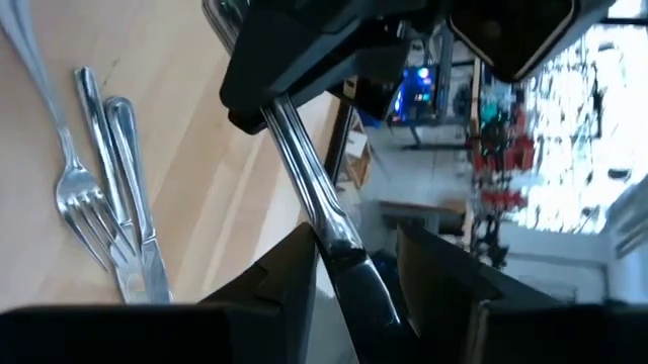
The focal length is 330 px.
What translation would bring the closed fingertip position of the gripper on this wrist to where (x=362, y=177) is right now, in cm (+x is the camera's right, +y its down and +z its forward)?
(26.4, -3.5, 213.6)

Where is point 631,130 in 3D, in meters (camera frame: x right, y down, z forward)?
(3.006, -0.475, 3.167)

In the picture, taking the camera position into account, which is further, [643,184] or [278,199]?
[643,184]

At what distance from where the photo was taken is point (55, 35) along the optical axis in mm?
207

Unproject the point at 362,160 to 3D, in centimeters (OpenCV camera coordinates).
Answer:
(27.4, -13.4, 224.5)

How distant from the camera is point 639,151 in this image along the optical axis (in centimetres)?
312.4

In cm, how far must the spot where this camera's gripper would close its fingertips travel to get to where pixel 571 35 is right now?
11.5

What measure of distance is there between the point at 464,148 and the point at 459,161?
0.16 metres

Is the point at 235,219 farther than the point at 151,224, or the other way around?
the point at 235,219

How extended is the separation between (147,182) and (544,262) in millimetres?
4033

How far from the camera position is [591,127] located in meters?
3.29

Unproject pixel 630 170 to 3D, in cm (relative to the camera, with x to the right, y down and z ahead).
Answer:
(298.1, -9.0, 314.9)

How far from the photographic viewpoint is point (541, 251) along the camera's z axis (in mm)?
3400

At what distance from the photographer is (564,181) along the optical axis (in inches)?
132.74

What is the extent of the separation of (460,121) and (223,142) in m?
3.31

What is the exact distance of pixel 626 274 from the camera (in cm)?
312.3

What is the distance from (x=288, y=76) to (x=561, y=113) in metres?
4.20

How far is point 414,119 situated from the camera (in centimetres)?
323.1

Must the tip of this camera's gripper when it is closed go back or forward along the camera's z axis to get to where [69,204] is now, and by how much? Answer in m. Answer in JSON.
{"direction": "forward", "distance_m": 0.105}

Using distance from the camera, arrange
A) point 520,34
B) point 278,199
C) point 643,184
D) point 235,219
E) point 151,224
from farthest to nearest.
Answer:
point 643,184
point 278,199
point 235,219
point 151,224
point 520,34

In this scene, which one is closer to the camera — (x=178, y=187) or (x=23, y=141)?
(x=23, y=141)

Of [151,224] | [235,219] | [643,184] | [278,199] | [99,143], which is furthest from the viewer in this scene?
[643,184]

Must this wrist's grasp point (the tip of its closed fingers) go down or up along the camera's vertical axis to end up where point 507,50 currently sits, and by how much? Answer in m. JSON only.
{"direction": "up", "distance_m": 0.074}

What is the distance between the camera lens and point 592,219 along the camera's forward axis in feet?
10.76

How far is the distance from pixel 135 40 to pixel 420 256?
271 millimetres

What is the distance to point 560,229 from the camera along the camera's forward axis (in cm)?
337.8

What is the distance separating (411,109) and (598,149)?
194.8cm
